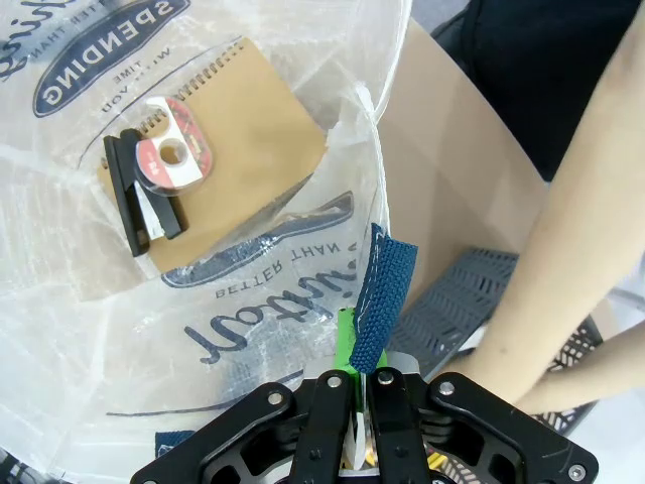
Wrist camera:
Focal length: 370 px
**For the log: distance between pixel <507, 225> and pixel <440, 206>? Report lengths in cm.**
approximately 9.5 centimeters

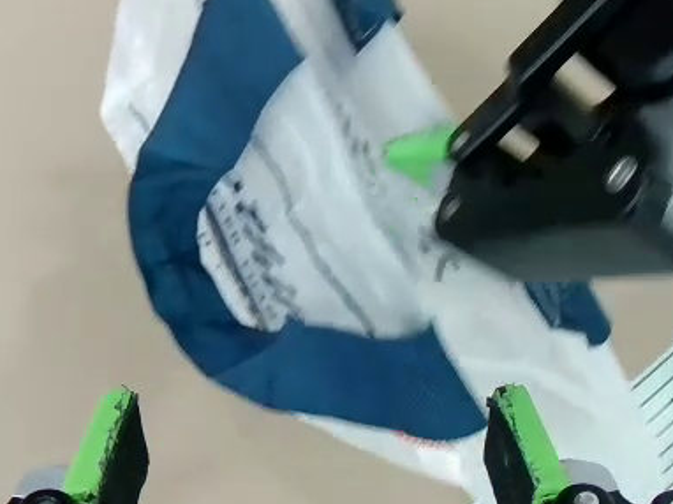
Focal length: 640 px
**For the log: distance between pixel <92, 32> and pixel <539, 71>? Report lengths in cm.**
approximately 37.0 centimeters

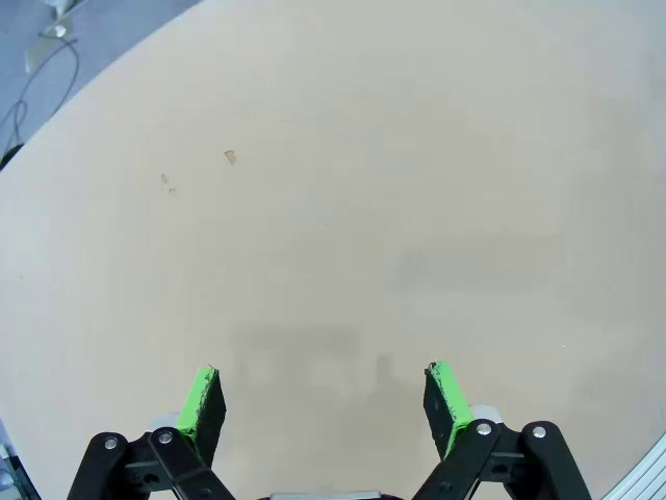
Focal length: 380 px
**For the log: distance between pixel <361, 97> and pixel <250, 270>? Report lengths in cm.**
approximately 15.8 centimeters

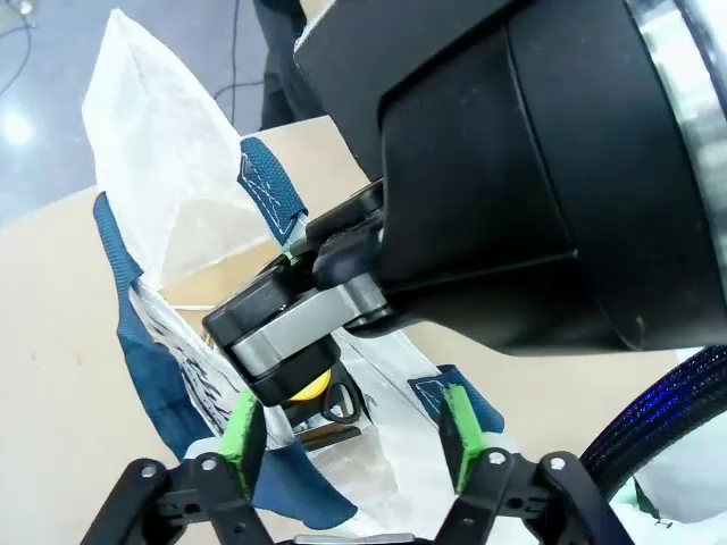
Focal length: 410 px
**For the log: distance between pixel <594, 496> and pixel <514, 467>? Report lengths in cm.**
approximately 2.4 centimeters

